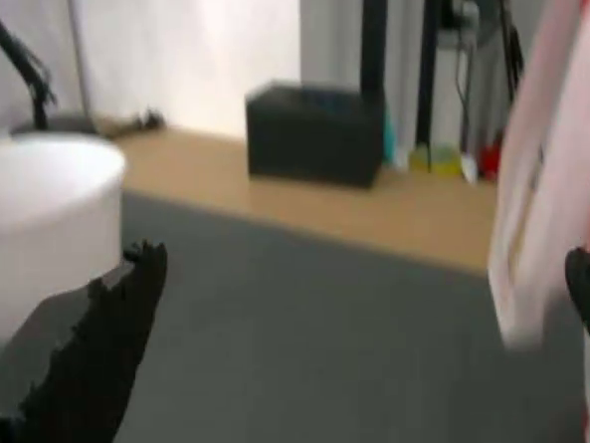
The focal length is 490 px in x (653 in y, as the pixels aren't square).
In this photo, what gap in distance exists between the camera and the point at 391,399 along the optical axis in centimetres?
40.7

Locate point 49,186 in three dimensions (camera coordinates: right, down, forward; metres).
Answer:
(-0.296, -0.031, 0.609)

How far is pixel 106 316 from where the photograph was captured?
4.18 inches

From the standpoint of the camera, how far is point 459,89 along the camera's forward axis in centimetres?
199.9

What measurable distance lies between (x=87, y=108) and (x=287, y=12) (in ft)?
1.81

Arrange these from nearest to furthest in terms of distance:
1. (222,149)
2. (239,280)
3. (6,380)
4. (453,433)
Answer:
(6,380), (453,433), (239,280), (222,149)

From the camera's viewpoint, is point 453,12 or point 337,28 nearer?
point 337,28

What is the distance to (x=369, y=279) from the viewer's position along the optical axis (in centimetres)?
55.9

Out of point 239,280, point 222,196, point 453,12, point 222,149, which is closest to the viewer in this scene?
point 239,280

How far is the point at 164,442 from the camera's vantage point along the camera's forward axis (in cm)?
38.0

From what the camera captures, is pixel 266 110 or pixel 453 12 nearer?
pixel 266 110

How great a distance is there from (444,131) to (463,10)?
509mm

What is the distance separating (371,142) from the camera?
0.72 m

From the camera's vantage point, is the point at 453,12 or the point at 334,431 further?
the point at 453,12

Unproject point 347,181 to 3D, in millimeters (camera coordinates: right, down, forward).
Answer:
(83, -46, 756)

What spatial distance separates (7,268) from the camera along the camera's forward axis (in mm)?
419

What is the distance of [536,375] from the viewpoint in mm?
424

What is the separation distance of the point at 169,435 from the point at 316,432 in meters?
0.12

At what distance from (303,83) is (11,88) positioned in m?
0.75

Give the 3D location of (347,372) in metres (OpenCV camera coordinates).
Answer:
(0.048, 0.103, 0.434)

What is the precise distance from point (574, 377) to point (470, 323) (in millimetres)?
104

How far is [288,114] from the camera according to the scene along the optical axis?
2.475ft

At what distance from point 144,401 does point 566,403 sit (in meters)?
0.36
